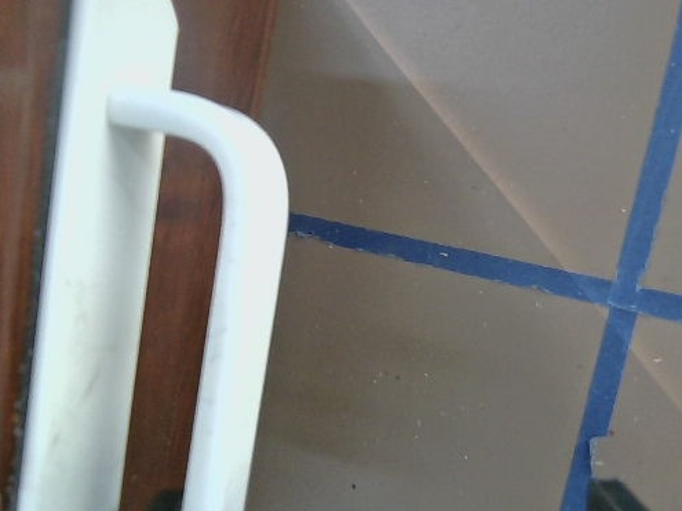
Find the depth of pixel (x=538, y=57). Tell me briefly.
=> 239 millimeters from the camera.
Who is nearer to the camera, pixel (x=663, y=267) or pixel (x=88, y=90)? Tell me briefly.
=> Pixel (x=88, y=90).
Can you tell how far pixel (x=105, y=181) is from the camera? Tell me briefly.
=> 124 millimeters.
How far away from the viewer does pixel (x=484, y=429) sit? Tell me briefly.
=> Around 253 millimeters.
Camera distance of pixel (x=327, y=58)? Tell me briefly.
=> Maybe 263 millimeters.
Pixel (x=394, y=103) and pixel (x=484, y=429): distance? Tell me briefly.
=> Straight line: 135 millimeters.
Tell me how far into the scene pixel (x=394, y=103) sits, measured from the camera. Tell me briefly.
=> Roughly 256 millimeters.
